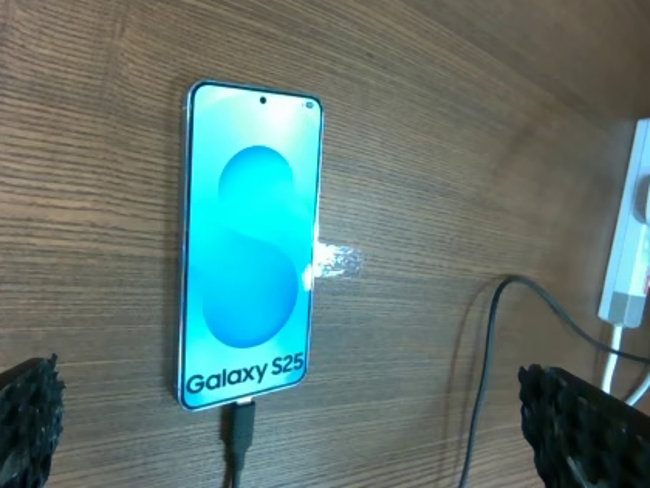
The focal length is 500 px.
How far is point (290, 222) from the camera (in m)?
0.24
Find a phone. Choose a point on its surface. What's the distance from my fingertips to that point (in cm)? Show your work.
Where the fingertips would meet: at (297, 388), depth: about 9.5 cm
Phone: at (251, 124), depth: about 22.4 cm
Ahead = object depth - fingertip depth = 22.4 - 9.5 = 12.9 cm
Right of the fingertips: about -2.2 cm
Down from the fingertips: about -7.2 cm
Total distance = sqrt(ahead^2 + right^2 + down^2) = sqrt(12.9^2 + (-2.2)^2 + (-7.2)^2) = 14.9 cm
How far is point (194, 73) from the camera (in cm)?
21.4
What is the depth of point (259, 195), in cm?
23.0
